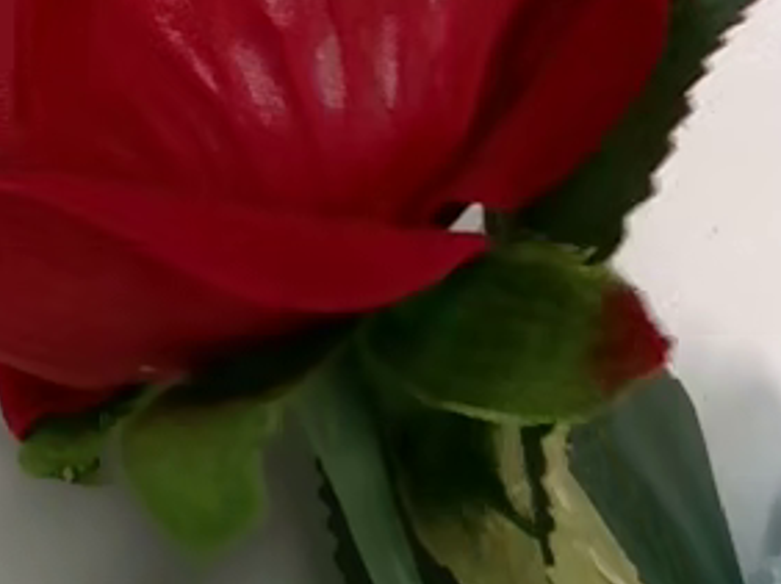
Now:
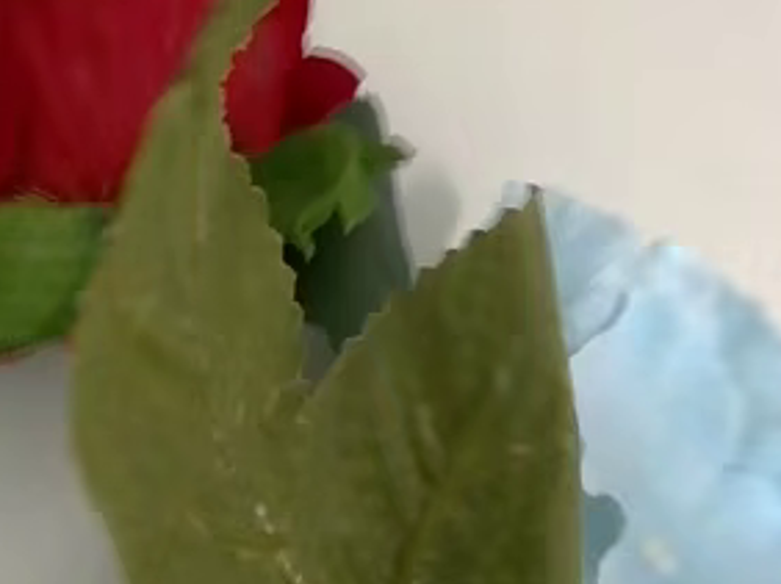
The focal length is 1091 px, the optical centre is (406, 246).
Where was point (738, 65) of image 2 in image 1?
out of view
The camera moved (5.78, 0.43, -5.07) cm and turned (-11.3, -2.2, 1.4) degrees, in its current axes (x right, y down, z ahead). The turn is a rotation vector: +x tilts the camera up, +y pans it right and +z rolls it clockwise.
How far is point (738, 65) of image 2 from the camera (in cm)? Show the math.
Same point in image 1: out of view, so can't triangulate
Depth by eye ≈ 26.3 cm
